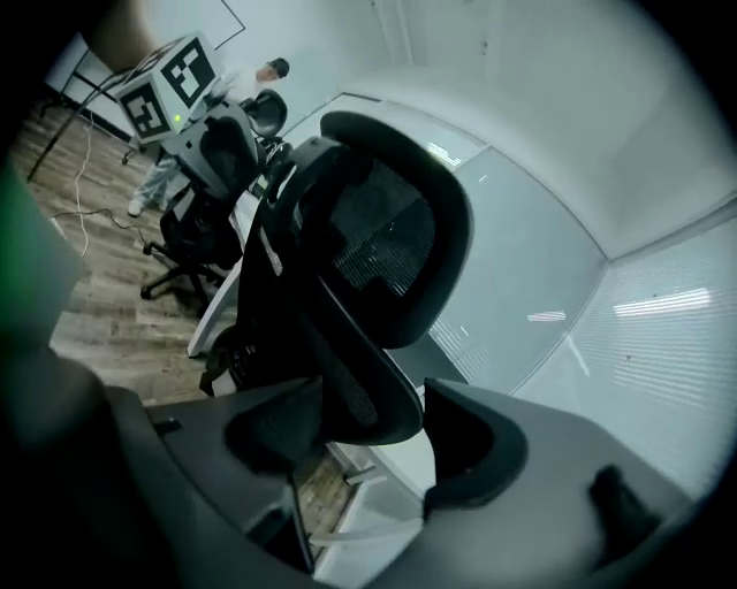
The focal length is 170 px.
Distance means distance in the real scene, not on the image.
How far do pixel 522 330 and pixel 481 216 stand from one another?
0.749 meters

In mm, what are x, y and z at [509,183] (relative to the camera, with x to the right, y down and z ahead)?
(1006, -808, 944)

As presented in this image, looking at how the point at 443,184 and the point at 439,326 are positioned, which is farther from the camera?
the point at 439,326

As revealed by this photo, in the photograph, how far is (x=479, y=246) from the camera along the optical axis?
94.7 centimetres

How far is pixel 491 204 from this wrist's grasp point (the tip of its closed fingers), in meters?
1.353

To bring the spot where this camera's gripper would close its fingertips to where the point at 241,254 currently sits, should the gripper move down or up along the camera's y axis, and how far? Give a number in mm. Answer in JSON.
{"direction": "up", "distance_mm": 297}

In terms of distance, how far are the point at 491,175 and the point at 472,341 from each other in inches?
46.84

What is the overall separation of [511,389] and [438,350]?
515mm

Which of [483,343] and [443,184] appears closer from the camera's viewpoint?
[443,184]

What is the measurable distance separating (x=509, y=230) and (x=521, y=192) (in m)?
0.373

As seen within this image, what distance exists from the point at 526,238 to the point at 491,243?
0.269 metres

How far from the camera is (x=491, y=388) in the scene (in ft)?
2.626

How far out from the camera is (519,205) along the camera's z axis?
908 mm

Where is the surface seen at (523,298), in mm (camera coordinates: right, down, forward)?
(893, 27, 835)

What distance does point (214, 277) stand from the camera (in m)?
1.055

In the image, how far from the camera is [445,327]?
0.929 meters

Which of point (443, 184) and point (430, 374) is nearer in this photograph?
point (443, 184)

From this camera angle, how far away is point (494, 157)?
0.998 meters

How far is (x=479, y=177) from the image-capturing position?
3.305ft

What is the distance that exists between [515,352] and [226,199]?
5.551ft

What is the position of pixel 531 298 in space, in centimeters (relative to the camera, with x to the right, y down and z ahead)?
(95.0, 2.7, 82.1)

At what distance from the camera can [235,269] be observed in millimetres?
606

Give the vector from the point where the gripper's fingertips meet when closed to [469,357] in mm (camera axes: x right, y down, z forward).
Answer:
(552, 301, 761)

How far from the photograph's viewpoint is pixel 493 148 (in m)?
1.008
